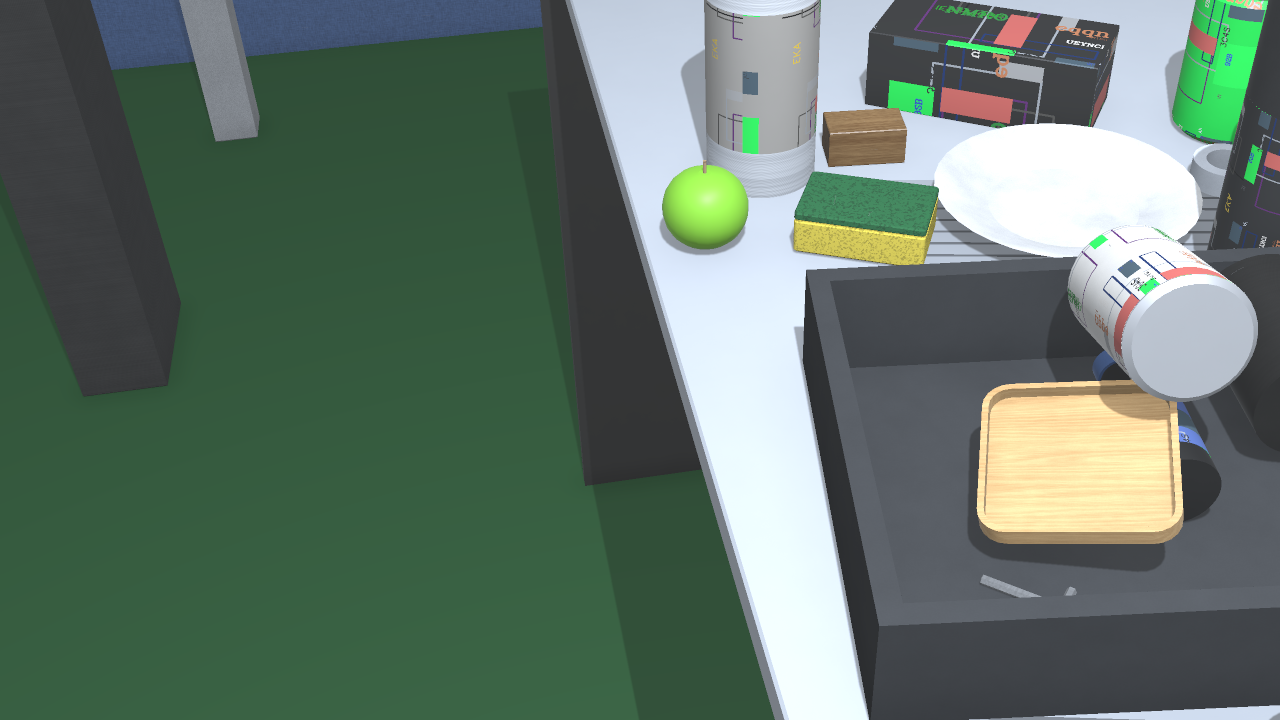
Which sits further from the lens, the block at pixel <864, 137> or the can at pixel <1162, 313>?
block
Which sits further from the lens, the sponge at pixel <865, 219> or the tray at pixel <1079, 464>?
sponge
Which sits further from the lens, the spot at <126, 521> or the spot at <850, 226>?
spot at <126, 521>
